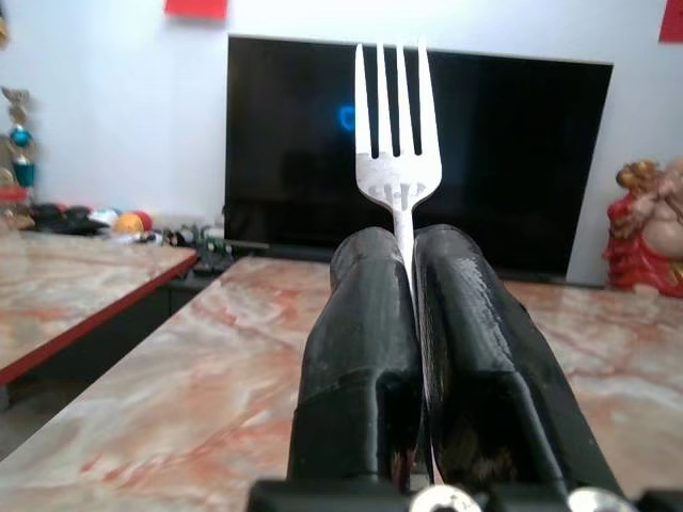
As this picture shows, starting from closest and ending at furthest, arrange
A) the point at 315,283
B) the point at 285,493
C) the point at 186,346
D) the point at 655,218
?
the point at 285,493 → the point at 186,346 → the point at 315,283 → the point at 655,218

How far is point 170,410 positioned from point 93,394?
0.08m

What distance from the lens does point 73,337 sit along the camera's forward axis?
538 mm

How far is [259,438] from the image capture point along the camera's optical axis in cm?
35.6

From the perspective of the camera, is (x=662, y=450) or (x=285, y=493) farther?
(x=662, y=450)

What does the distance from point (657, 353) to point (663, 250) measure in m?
0.75

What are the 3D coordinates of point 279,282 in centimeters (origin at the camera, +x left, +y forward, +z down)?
(9.9, 75.7, 5.6)

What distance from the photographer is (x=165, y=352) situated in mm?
487

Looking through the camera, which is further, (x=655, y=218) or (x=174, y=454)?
(x=655, y=218)

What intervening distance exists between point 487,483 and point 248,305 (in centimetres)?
59.3

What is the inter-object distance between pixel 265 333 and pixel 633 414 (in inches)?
16.55

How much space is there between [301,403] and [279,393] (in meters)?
0.38

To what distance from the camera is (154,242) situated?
4.560 ft

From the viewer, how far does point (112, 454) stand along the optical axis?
1.072 ft

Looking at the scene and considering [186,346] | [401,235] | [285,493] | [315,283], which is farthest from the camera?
[315,283]

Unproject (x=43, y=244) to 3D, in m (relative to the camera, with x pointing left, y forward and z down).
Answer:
(0.604, 0.884, -0.011)

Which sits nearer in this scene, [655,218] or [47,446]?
[47,446]

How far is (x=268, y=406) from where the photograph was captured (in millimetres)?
400

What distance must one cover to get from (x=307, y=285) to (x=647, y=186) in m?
1.03

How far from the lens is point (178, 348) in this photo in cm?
49.7

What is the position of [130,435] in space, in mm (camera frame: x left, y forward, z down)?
(167, 349, 152)

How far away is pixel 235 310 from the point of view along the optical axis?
2.011 feet

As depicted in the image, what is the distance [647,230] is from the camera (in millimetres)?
1159
